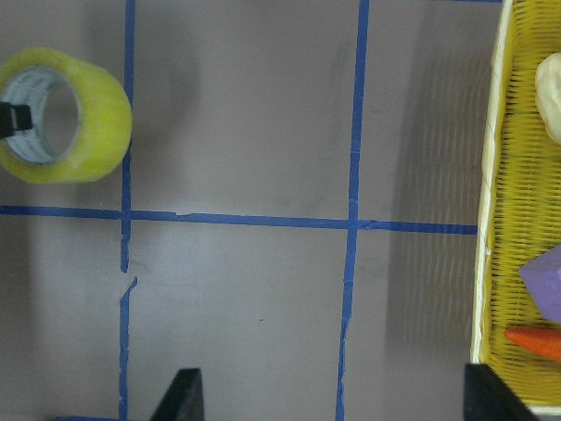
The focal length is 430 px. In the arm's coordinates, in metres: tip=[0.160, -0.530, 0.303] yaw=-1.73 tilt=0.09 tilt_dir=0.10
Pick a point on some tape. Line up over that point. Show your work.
Tape: pixel (89, 119)
Spot straight below the gripper: (319, 270)
Offset right in the picture ~ -0.189 m
Offset up in the picture ~ 0.144 m
Picture right, in the arm's axes = (cos(yaw), sin(yaw)) = (cos(-1.73), sin(-1.73)) = (-0.159, -0.987)
Picture up, in the arm's axes = (-sin(yaw), cos(yaw)) = (0.987, -0.159)
Move = offset right * picture right + offset up * picture up = -0.189 * (-0.159, -0.987) + 0.144 * (0.987, -0.159) = (0.172, 0.164) m
Goal = tip + move = (0.160, -0.530) + (0.172, 0.164) = (0.332, -0.366) m
Distance to move = sqrt(0.172**2 + 0.164**2) = 0.238 m
Already lined up (within 0.02 m)? 0.238 >= 0.02, so no
